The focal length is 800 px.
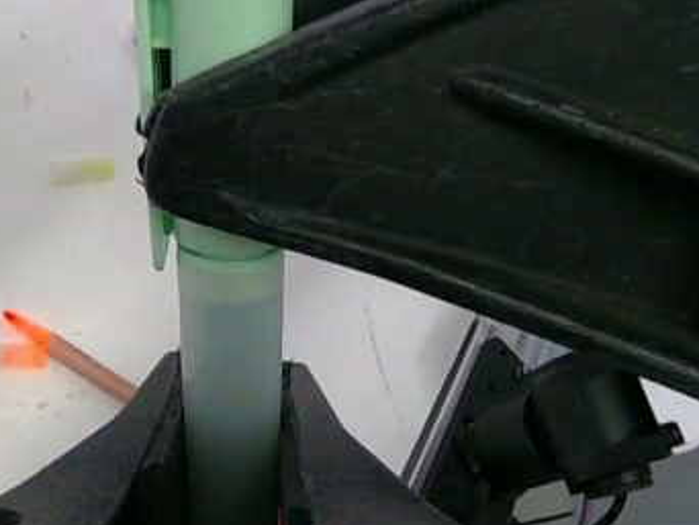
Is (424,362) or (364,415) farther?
(424,362)

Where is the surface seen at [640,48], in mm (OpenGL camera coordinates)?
(31, 23, -90)

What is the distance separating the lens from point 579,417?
0.486 metres

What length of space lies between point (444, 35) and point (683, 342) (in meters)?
0.048

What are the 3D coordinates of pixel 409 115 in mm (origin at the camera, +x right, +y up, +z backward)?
(6, 16, -89)

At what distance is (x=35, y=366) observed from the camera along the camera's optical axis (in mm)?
402

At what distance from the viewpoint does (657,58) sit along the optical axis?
91mm

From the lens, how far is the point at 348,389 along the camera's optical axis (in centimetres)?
53.9

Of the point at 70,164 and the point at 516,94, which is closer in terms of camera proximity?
the point at 516,94

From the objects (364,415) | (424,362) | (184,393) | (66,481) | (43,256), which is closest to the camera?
(66,481)

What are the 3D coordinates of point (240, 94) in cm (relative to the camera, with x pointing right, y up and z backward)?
(-1.2, 1.8, -8.4)

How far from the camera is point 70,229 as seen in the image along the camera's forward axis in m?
0.450

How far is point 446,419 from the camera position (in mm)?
578

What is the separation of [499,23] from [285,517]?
56mm

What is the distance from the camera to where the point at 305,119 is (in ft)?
0.284

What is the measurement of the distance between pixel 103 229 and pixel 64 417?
0.119 m

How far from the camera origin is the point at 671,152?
0.092m

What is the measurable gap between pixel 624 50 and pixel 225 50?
0.143 feet

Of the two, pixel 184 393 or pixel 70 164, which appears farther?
pixel 70 164

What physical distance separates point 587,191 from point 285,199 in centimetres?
3.5

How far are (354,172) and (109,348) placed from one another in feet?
1.229

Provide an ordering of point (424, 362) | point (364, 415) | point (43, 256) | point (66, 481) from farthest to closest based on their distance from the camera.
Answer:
point (424, 362), point (364, 415), point (43, 256), point (66, 481)

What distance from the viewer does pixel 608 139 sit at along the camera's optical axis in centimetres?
9.1
